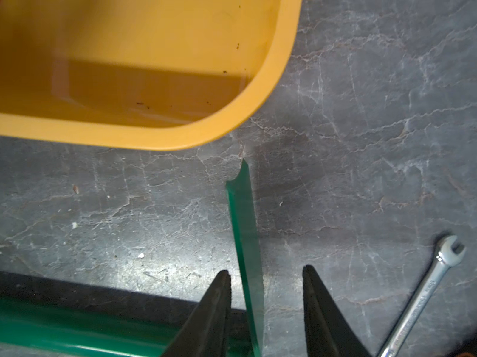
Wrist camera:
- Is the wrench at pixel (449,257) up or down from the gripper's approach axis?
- Down
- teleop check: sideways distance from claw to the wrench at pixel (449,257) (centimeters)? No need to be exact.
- Right 14 centimeters
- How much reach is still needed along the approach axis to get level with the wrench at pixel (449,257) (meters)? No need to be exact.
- 0.04 meters
